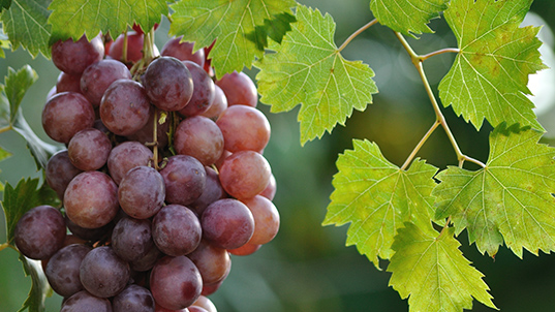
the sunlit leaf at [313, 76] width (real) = 0.05 m
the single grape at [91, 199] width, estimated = 0.02 m
